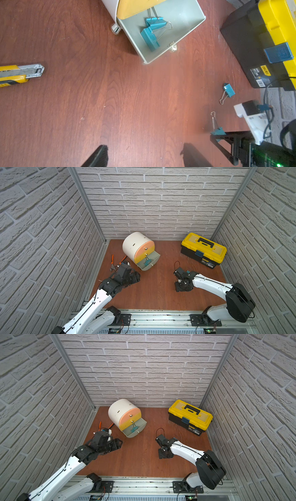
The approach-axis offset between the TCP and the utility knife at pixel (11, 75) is 10.0 cm.
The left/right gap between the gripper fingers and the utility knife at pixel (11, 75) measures 20.9 cm to the left.
